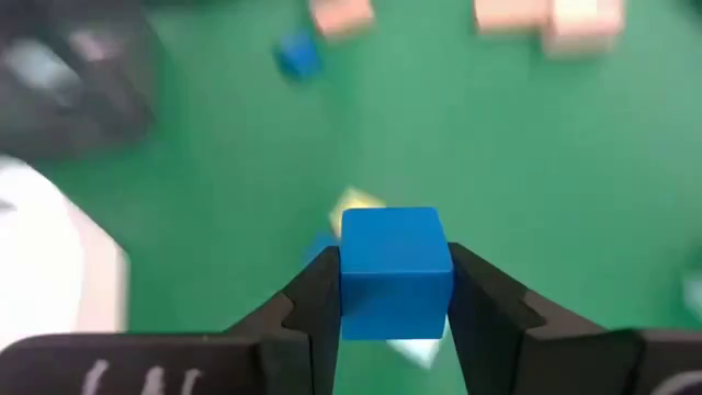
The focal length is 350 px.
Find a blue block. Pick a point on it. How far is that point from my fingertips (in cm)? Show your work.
Where the fingertips would meet: at (387, 259), depth ≈ 10.9 cm
Blue block: at (396, 256), depth ≈ 9.4 cm
Ahead = object depth - fingertip depth = 9.4 - 10.9 = -1.5 cm
Right of the fingertips ≈ 0.1 cm
Down from the fingertips ≈ -0.3 cm
Total distance = √(ahead² + right² + down²) = √((-1.5)² + 0.1² + (-0.3)²) = 1.5 cm
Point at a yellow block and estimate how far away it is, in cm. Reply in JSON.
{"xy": [354, 199], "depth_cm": 27.3}
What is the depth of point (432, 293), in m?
0.093
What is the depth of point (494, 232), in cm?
25.2
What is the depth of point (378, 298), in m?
0.094
